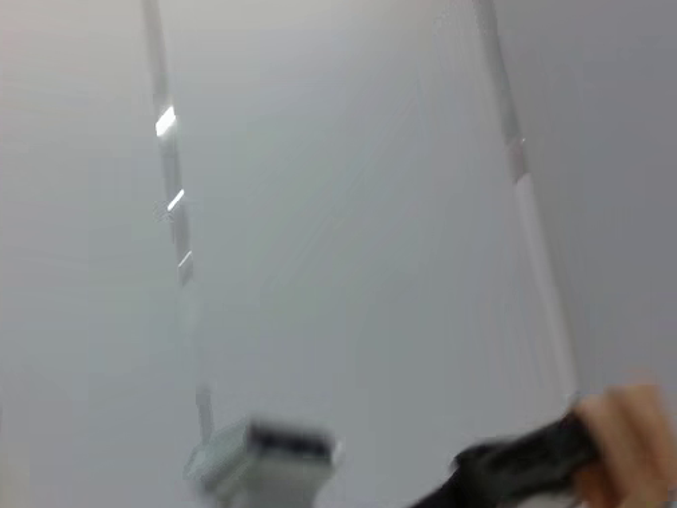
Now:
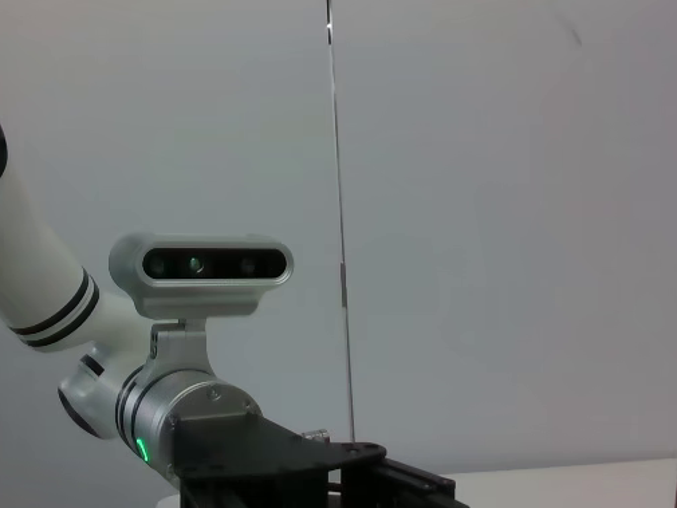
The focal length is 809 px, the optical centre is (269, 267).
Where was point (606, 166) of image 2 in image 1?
[461, 393]
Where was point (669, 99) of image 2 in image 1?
[503, 328]
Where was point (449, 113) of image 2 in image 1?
[316, 358]
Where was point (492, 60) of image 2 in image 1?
[346, 308]
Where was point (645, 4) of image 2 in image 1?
[467, 250]
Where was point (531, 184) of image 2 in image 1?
[399, 416]
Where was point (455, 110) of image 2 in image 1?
[320, 355]
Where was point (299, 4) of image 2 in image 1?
[168, 274]
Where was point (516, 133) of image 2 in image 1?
[378, 370]
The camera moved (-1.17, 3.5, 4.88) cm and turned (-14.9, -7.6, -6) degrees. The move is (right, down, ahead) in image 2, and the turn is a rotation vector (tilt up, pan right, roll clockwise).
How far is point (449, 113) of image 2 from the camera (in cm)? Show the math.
Match in image 1: (316, 358)
Lens distortion: small
Corrected for the turn = (316, 358) rotated by (14.9, 7.6, 6) degrees = (427, 156)
Parallax in y = 156 - 113 = 43 px
Pixels from centre = 156 - 267 = -111 px
Depth = (focal length * move down - pixels from centre * move ahead) / parallax = (809 * 3.5 - (-111) * 4.88) / 43 = (2831.5 - (-541.68)) / 43 = 3373.18 / 43 = 78.4 cm
